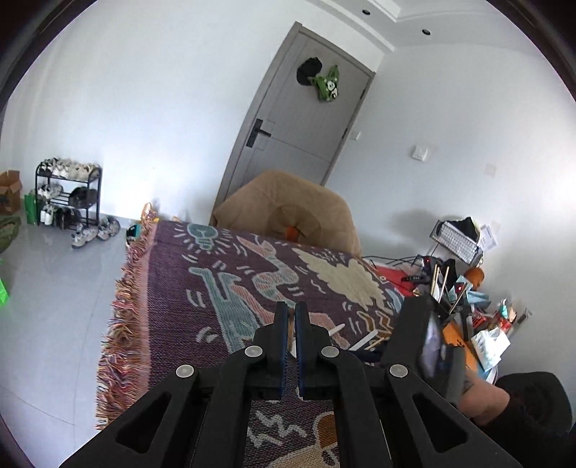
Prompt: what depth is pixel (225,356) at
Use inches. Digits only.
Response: 9.8

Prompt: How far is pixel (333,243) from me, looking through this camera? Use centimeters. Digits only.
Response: 84.0

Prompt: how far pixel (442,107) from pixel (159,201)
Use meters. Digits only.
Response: 2.134

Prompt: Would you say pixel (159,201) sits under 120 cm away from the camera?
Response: No.

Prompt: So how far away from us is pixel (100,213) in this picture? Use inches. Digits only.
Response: 51.7

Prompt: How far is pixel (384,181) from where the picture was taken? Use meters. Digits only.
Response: 1.347

